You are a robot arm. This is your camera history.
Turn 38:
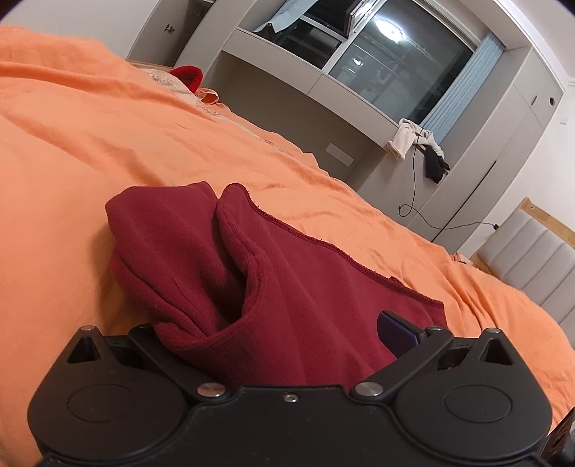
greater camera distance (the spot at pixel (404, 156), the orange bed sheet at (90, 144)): The spot at pixel (404, 156)
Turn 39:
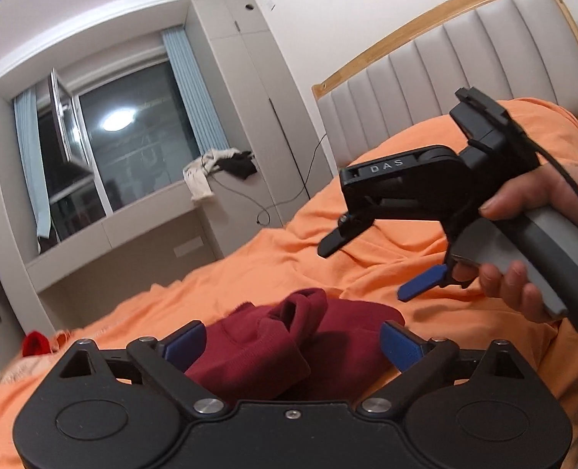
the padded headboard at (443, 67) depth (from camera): 0.9 m
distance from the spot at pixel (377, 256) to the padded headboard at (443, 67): 0.9 m
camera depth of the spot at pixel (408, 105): 1.1 m
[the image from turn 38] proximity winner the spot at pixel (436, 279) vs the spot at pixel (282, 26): The spot at pixel (436, 279)
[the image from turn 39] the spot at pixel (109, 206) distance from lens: 2.2 m
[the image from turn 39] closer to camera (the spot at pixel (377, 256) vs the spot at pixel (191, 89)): The spot at pixel (377, 256)
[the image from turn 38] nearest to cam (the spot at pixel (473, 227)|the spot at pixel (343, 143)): The spot at pixel (473, 227)
